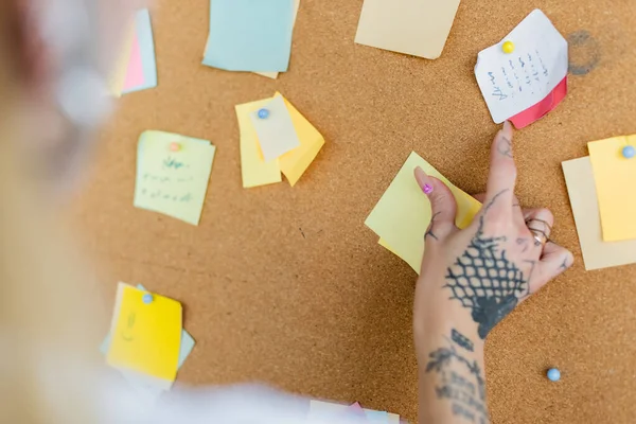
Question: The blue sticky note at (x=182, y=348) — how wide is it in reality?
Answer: About 3.1 inches across.

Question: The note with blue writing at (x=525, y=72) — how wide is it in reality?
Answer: About 2.8 inches across.

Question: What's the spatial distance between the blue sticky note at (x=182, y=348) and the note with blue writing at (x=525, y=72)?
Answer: roughly 15.0 inches

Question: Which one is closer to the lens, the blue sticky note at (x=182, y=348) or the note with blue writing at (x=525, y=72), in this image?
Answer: I'd say the note with blue writing.

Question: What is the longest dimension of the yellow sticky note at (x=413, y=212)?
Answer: I'd guess 3.0 inches.

